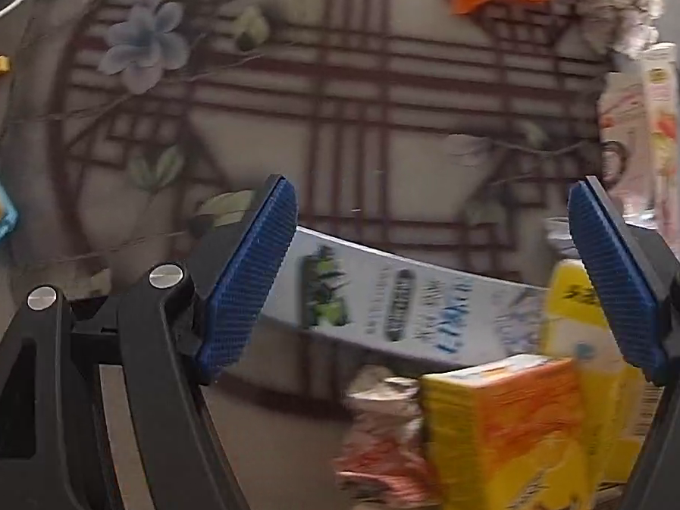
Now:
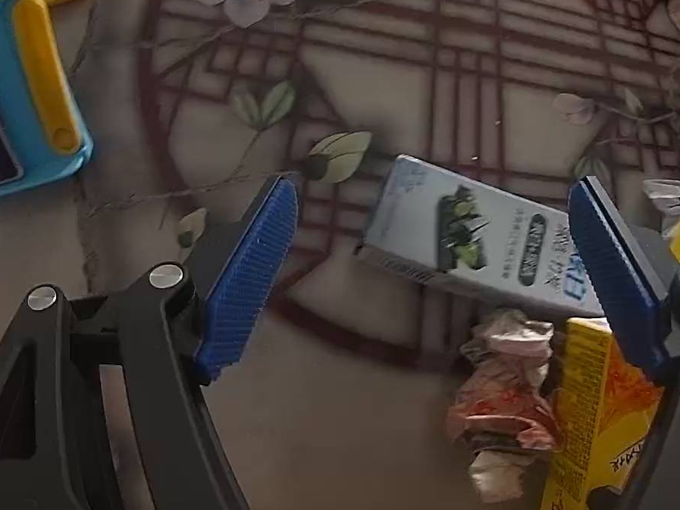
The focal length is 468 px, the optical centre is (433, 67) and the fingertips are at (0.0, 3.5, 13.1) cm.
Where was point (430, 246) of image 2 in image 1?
[292, 305]
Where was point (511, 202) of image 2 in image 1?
[376, 259]
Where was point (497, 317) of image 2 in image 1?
[360, 375]
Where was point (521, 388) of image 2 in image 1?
[395, 443]
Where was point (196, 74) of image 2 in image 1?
[98, 143]
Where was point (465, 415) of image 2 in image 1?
[341, 470]
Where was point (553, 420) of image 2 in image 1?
[426, 475]
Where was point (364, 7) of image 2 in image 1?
[250, 64]
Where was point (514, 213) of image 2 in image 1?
[379, 269]
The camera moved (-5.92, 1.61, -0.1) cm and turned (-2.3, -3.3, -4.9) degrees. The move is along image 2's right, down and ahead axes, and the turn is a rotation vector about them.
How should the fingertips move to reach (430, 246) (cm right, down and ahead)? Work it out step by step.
Match in image 1: (292, 305)
Lens distortion: too large to triangulate
Estimated depth ≈ 19.1 cm
Right of the camera ≈ -0.1 cm
Down from the camera ≈ 7.7 cm
Offset = (right, down, depth) − fingertips = (-0.1, 7.7, 19.1) − (0.0, 3.5, 13.1) = (-0.1, 4.2, 6.0) cm
If I closed now, would that point be between the fingertips? no
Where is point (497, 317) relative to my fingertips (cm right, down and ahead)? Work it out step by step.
Match in image 1: (360, 375)
Lens distortion: too large to triangulate
Estimated depth ≈ 18.6 cm
Right of the camera ≈ 2.9 cm
Down from the camera ≈ 11.2 cm
Offset = (right, down, depth) − fingertips = (2.9, 11.2, 18.6) − (0.0, 3.5, 13.1) = (2.9, 7.7, 5.5) cm
If I closed now, would that point be between the fingertips? no
